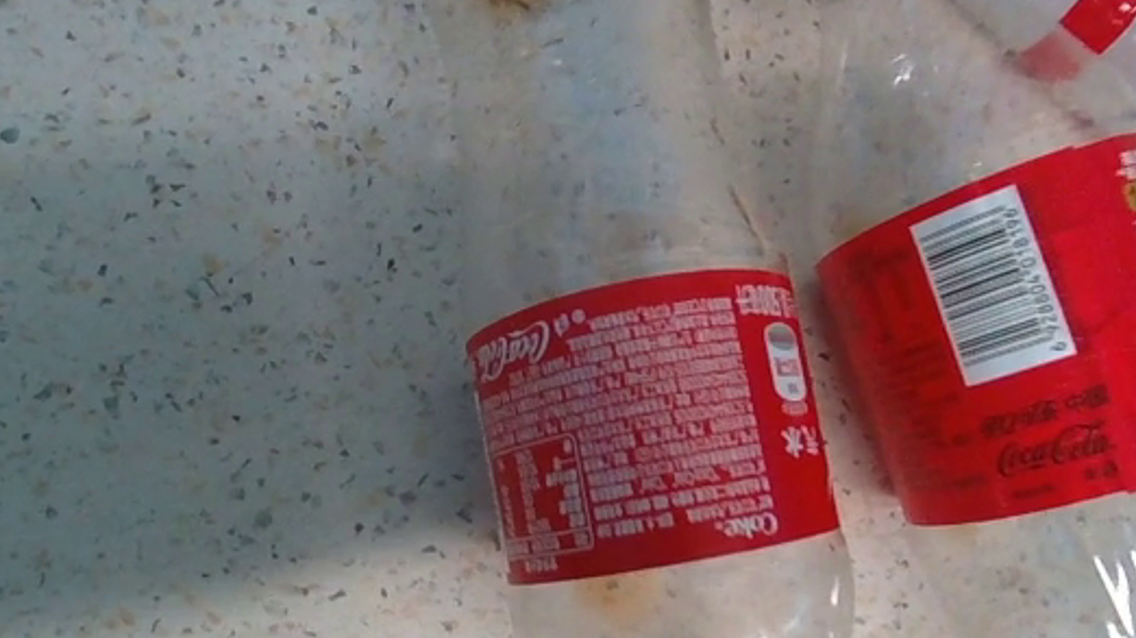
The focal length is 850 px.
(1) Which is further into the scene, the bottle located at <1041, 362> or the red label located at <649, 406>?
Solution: bottle
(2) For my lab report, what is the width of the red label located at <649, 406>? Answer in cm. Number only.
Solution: 5.6
